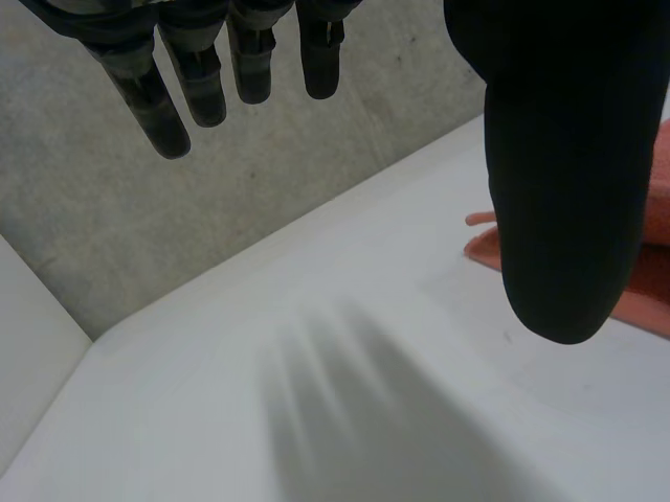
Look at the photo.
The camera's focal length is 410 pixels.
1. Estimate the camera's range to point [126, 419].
35.0 cm
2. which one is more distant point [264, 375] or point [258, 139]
point [258, 139]
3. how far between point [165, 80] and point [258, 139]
15.6 cm
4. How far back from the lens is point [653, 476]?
13.7 cm
